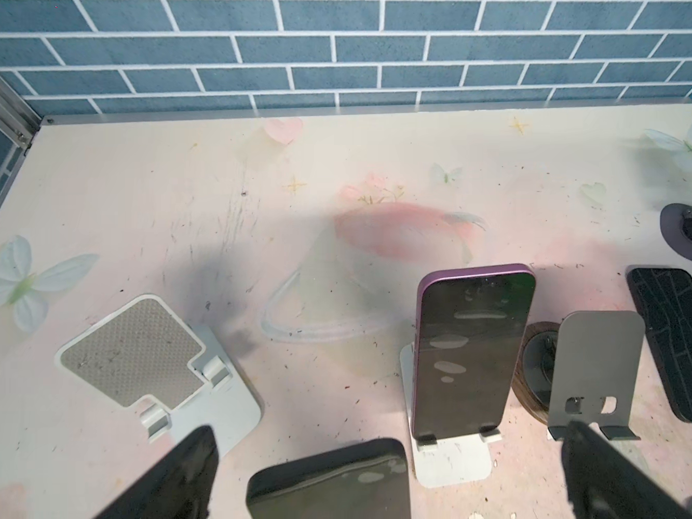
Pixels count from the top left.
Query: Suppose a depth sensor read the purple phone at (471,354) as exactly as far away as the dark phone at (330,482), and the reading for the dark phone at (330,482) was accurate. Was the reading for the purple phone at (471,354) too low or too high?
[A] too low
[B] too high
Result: [A]
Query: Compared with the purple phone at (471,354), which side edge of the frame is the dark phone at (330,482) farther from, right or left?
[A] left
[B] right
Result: [B]
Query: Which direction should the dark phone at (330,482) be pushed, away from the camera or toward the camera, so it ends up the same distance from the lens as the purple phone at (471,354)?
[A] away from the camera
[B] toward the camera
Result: [A]
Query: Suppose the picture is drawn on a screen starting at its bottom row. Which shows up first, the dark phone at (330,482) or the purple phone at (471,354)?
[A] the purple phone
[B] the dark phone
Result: [B]
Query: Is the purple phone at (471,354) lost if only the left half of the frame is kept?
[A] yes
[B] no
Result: [A]
